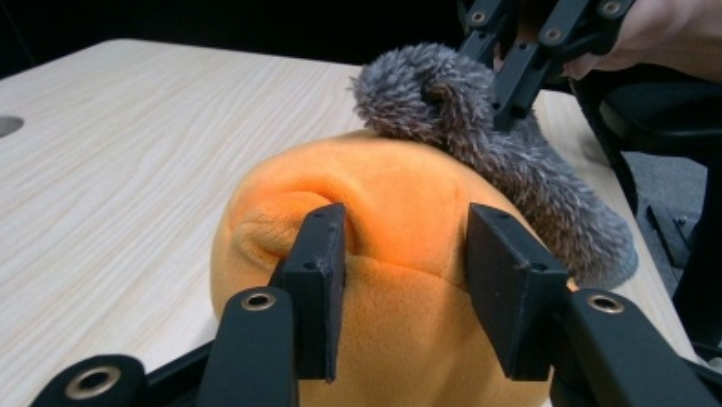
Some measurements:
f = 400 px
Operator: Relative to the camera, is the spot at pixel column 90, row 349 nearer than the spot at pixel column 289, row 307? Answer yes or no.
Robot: No
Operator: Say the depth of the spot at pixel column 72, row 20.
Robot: Approximately 109.5 cm
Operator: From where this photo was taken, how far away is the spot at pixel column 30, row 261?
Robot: Approximately 22.7 cm
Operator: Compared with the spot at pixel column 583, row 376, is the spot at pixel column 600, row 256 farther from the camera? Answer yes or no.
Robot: Yes
